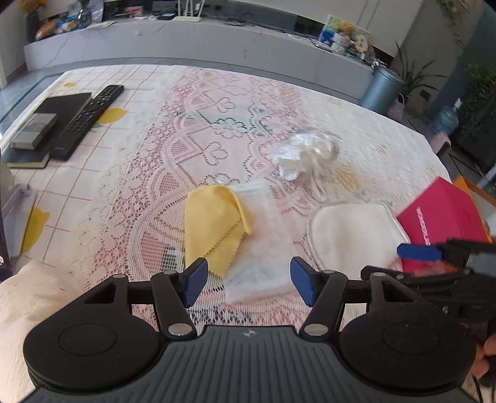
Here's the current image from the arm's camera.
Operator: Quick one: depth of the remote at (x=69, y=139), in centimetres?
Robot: 27.4 centimetres.
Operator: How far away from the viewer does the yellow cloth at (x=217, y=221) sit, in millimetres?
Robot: 247 millimetres.
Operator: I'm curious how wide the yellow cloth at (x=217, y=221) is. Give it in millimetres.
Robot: 73 millimetres.
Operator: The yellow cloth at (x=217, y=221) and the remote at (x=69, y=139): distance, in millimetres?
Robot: 281 millimetres.
